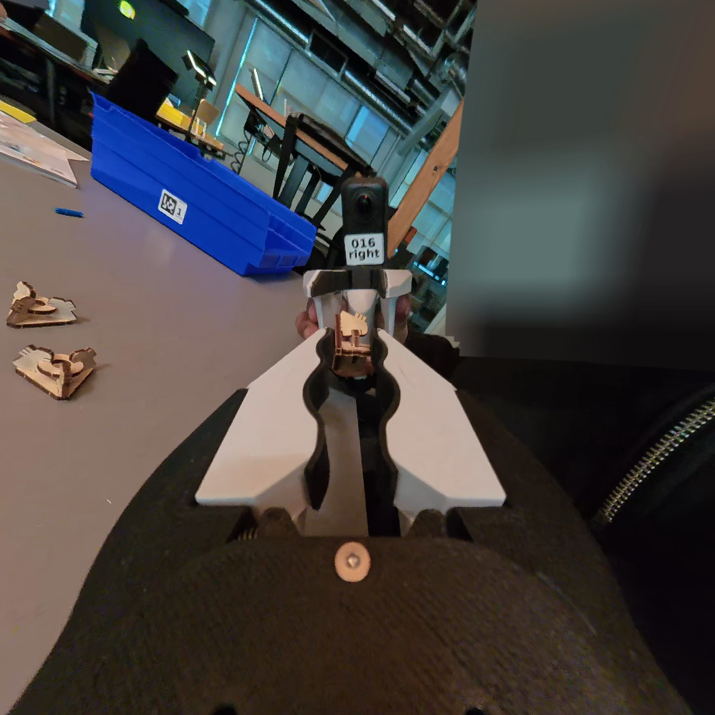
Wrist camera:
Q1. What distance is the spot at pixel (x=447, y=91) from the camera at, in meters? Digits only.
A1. 3.412

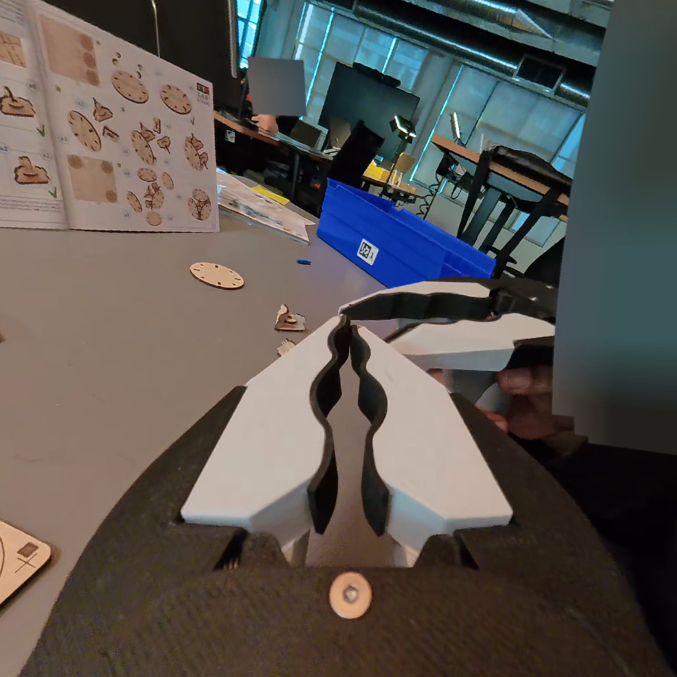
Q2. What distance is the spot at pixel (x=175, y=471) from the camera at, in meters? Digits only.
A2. 0.073

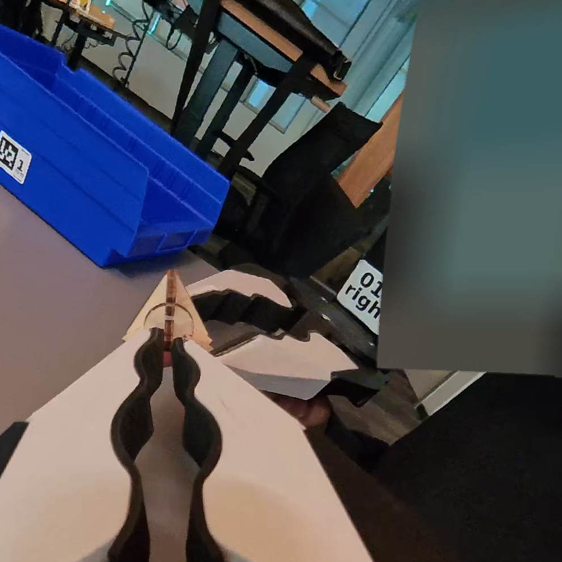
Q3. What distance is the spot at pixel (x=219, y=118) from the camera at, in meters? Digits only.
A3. 2.575

